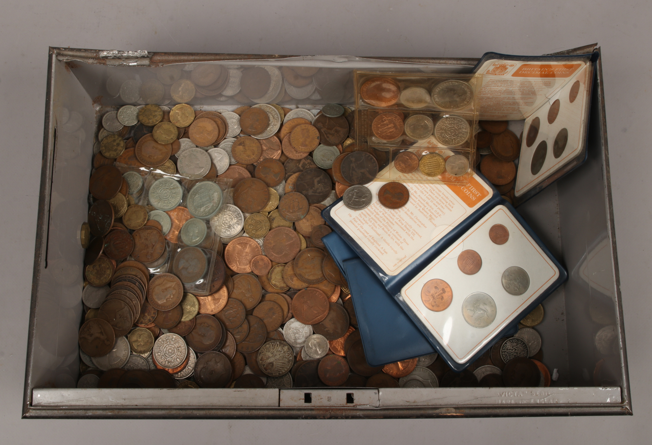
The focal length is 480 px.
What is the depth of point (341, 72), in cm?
38.2
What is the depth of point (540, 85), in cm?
37.5
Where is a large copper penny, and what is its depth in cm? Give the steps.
Location: (96, 337)
Opposite edges: (94, 318), (98, 356)
Size in pixels = √((98 − 94)² + (356 − 318)²) = 38 px
Physical size ≈ 3.0 cm
Distance from the camera = focal length × physical size ÷ size in pixels = 480 × 3.0 ÷ 38 = 37.9 cm
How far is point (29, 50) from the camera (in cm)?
45.6
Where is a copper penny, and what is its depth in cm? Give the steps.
Location: (359, 167)
Opposite edges: (341, 171), (377, 164)
Size in pixels = √((377 − 341)² + (171 − 164)²) = 37 px
Physical size ≈ 3.1 cm
Distance from the camera = focal length × physical size ÷ size in pixels = 480 × 3.1 ÷ 37 = 40.2 cm
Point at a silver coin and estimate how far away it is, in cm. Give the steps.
Location: (419, 378)
Opposite edges: (398, 380), (436, 378)
Size in pixels = √((436 − 398)² + (380 − 378)²) = 38 px
Physical size ≈ 3.1 cm
Distance from the camera = focal length × physical size ÷ size in pixels = 480 × 3.1 ÷ 38 = 39.2 cm
